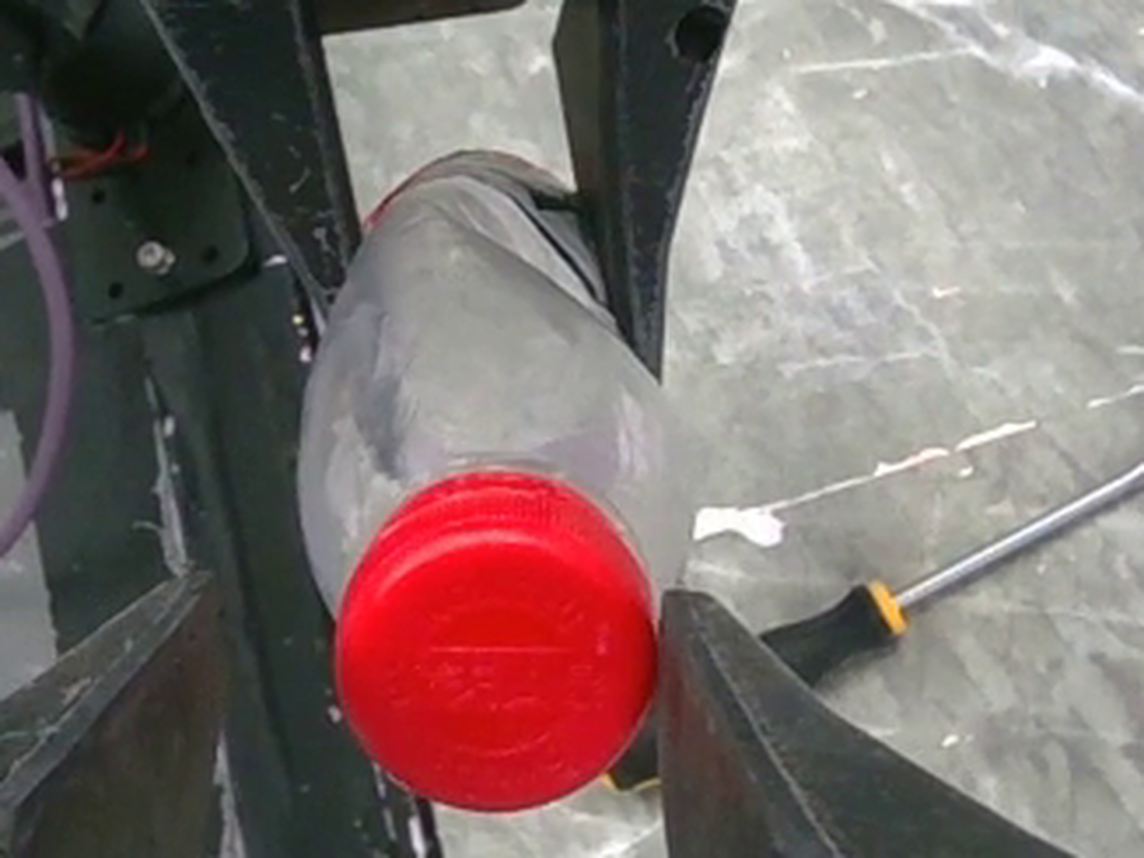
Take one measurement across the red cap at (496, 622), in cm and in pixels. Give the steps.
True span ~ 3.3 cm
Opposite edges: (496, 474), (496, 810)
Span in pixels = 810 - 474 = 336 px
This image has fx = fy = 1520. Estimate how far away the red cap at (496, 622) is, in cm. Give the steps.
Distance = focal length * true span / span in pixels = 1520 * 3.3 / 336 = 14.9 cm
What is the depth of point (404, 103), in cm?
55.9
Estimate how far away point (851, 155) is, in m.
0.504
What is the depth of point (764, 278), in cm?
50.3
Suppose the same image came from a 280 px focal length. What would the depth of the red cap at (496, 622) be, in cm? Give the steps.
Distance = focal length * true span / span in pixels = 280 * 3.3 / 336 = 2.8 cm
